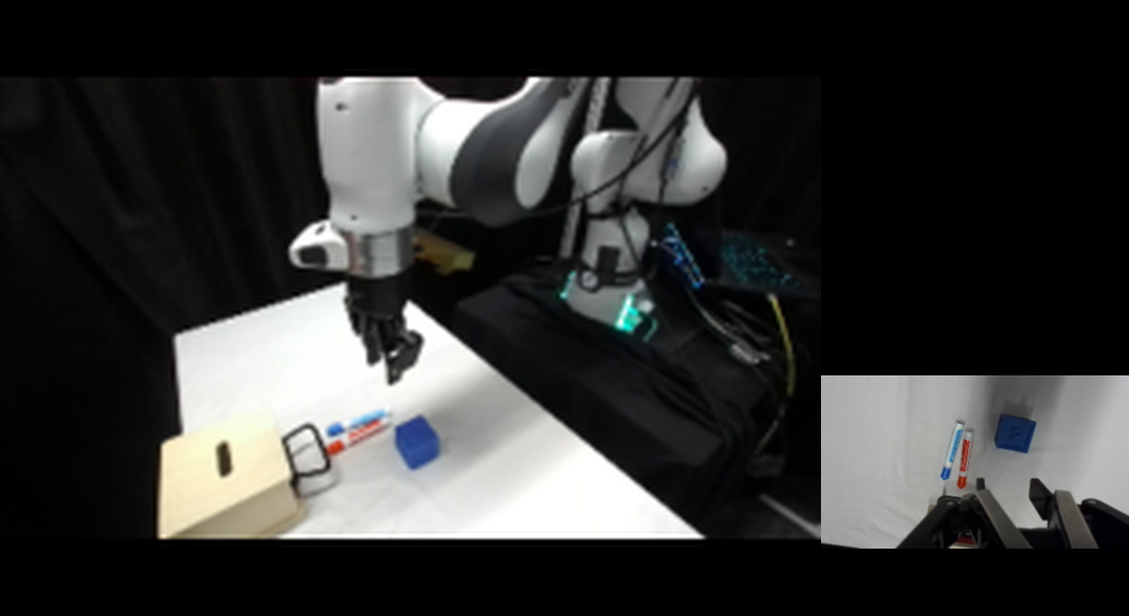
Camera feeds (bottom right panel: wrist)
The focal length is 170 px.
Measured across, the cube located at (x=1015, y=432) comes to 2.2 inches.
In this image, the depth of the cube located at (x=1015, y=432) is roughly 10.6 inches.
